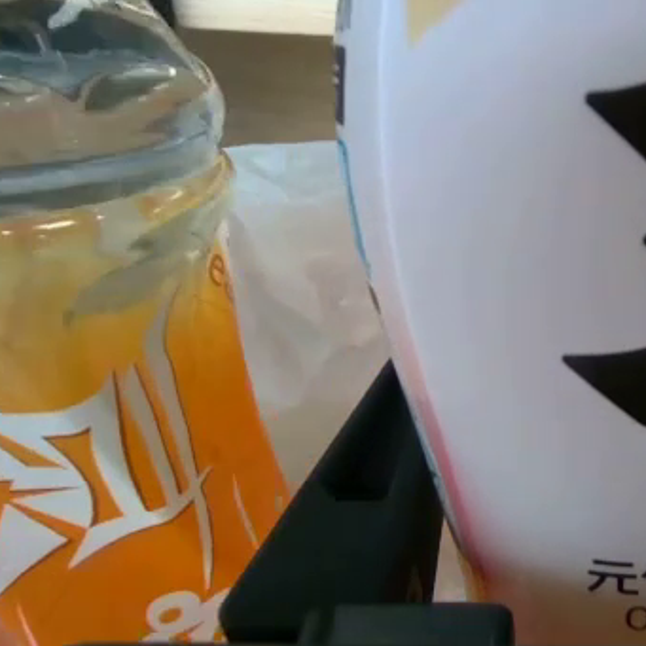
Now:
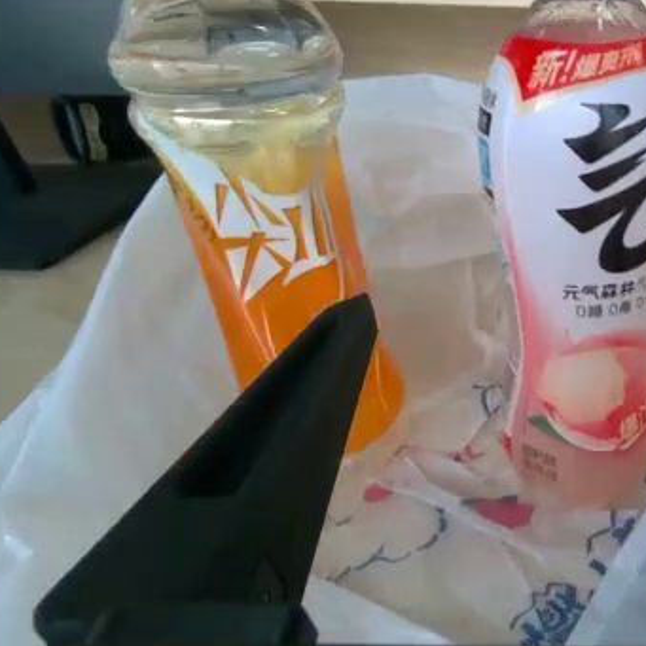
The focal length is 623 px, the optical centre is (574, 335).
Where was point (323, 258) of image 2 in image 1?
[156, 513]
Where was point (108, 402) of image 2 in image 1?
out of view
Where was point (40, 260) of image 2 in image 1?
out of view
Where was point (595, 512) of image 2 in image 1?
out of view
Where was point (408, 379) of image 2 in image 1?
hidden
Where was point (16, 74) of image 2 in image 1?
out of view
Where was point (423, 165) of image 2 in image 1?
hidden
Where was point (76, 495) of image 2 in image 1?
out of view
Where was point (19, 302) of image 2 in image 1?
out of view
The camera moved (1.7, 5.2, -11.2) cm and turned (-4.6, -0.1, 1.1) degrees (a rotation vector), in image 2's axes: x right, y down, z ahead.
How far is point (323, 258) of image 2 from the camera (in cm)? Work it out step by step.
Same point in image 1: (156, 513)
Lens distortion: small
Without the rotation = (156, 513) rotated by (4.6, 0.1, -1.1) degrees = (169, 468)
Parallax in y = 468 − 258 = 210 px
Pixels from centre = 468 − 335 = 133 px
Depth = (focal length × move down − pixels from centre × move ahead) / parallax = (623 × 5.2 − 133 × (-11.2)) / 210 = (3239.6 − (-1489.6)) / 210 = 4729.2 / 210 = 22.5 cm
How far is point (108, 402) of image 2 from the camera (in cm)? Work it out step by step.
Same point in image 1: out of view, so can't triangulate
Estimated depth ≈ 22.3 cm
